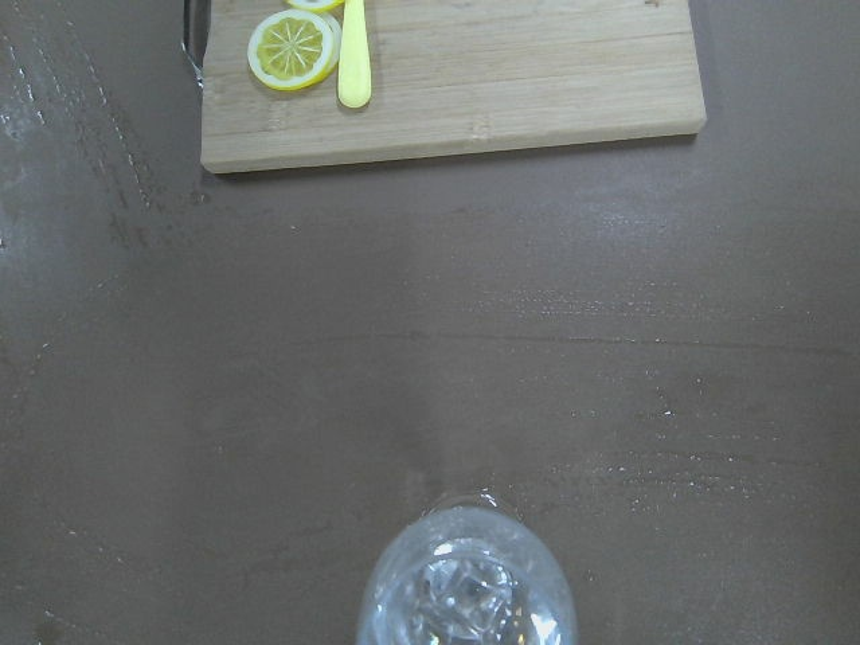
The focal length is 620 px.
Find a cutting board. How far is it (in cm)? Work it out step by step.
Location: (538, 82)
Edge pixels: (204, 86), (699, 86)
Size in pixels = 699 - 204 = 495 px
Actual size ≈ 32.7 cm
Depth = focal length * actual size / size in pixels = 620 * 32.7 / 495 = 41.0 cm
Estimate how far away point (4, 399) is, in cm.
40.7
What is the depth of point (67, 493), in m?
0.391
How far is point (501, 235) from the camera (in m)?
0.403
